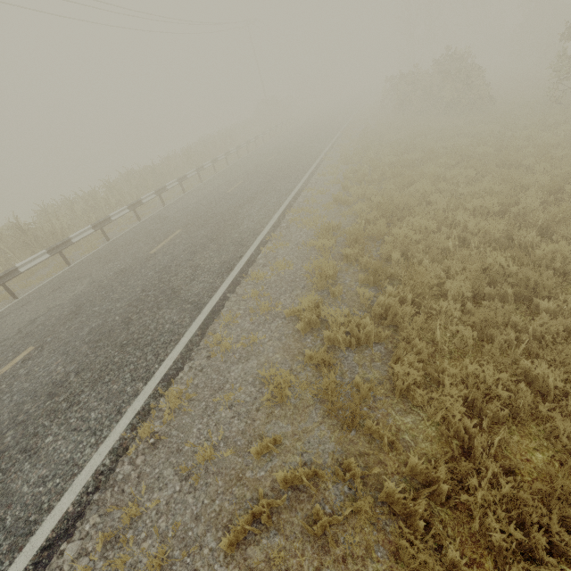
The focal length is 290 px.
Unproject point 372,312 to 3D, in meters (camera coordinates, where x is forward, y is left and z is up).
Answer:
(5.00, -1.52, -0.48)

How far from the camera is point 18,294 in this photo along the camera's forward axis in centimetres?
972

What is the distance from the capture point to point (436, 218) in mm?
7156

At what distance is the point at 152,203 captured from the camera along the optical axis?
16.8m

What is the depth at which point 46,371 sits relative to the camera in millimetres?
5469

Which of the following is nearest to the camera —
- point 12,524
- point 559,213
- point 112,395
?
point 12,524

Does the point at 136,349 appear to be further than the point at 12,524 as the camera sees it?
Yes

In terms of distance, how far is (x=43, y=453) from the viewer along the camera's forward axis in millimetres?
4047

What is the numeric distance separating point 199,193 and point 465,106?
1663cm

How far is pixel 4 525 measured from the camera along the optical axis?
337 centimetres

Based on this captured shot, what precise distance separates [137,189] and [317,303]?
15.7m

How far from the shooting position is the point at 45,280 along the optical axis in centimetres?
1019

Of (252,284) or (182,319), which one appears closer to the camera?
(182,319)

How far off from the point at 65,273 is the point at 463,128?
60.2 feet

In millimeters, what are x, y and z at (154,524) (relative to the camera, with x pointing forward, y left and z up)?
(3219, 1474, -2691)

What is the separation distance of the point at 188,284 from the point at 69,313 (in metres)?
3.08

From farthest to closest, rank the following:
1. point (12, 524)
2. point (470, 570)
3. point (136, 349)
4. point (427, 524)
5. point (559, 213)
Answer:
point (559, 213)
point (136, 349)
point (12, 524)
point (427, 524)
point (470, 570)

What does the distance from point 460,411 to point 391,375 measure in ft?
3.15

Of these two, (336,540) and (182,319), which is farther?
(182,319)

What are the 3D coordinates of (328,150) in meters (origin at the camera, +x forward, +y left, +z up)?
(17.73, -2.69, 8.40)

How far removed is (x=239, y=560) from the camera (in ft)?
9.20
